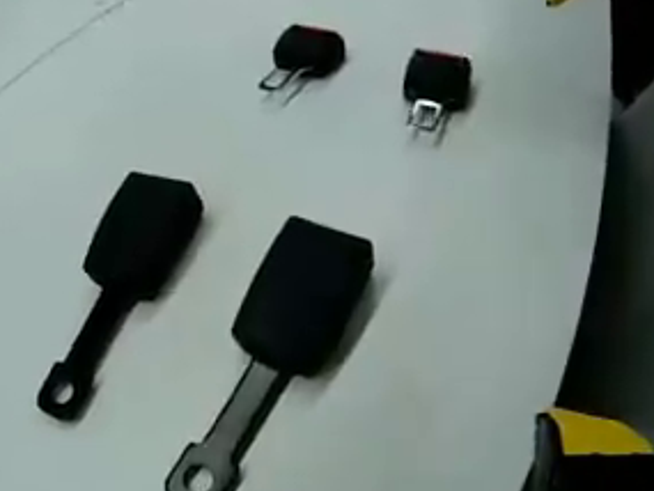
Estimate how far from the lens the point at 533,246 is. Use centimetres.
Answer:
27.6
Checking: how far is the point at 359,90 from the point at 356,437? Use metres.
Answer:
0.260
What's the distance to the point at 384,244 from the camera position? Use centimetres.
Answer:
28.3
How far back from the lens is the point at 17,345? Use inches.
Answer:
9.8
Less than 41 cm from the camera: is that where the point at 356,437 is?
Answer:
yep
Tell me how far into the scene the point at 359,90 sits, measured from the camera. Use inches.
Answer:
14.6
